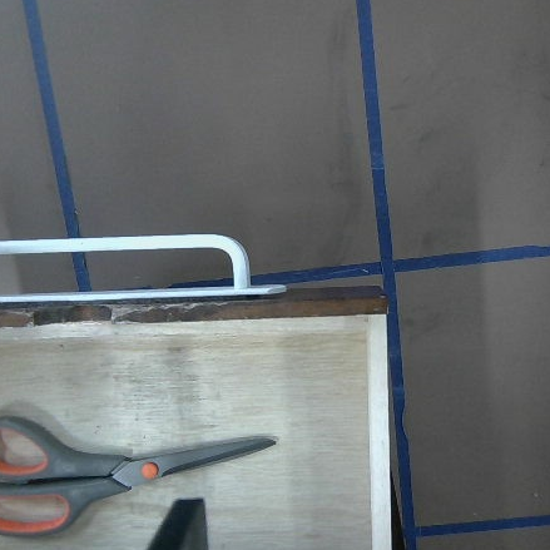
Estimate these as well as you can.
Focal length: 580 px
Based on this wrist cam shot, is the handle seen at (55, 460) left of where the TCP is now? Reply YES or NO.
YES.

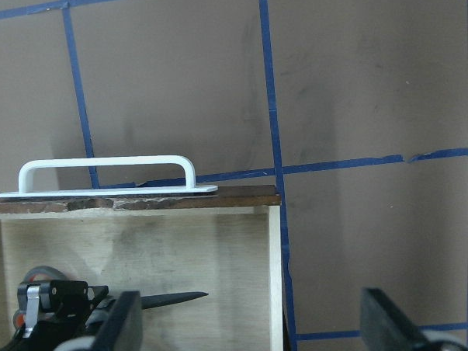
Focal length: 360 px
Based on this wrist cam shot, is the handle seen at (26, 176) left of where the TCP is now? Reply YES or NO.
YES.

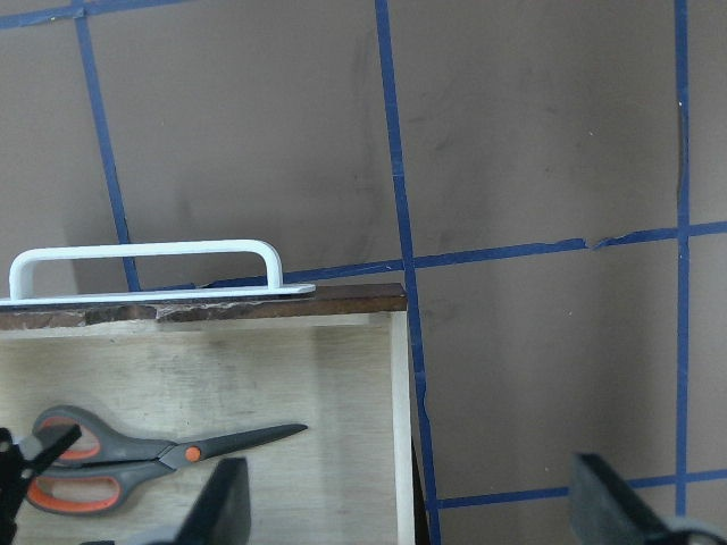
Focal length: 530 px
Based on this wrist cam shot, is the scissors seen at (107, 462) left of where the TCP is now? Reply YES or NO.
YES.

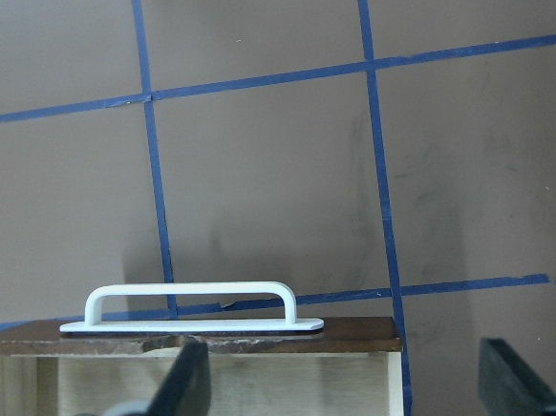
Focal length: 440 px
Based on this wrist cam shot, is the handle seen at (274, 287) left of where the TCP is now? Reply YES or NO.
YES.

